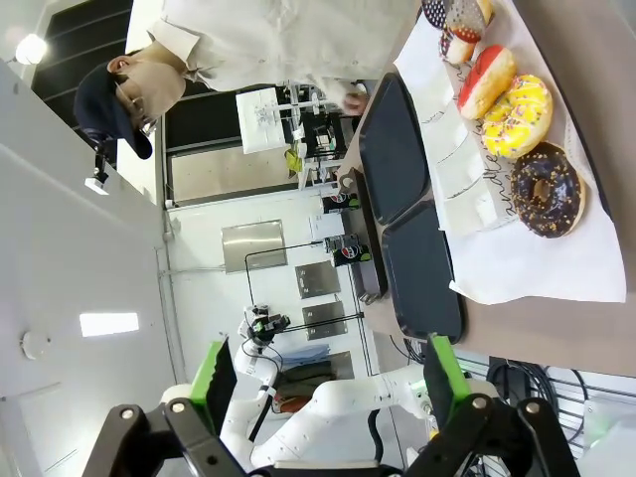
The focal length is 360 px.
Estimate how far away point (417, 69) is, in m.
0.506
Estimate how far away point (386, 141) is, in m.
0.784
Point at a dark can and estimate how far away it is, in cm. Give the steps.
Pixel: (334, 204)
Edges: (322, 206), (358, 199)
Apparent size = √((358 - 322)² + (206 - 199)²) = 37 px
Real size ≈ 11.1 cm
Depth = focal length · real size / apparent size = 360 · 11.1 / 37 = 108.0 cm
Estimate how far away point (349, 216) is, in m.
1.233
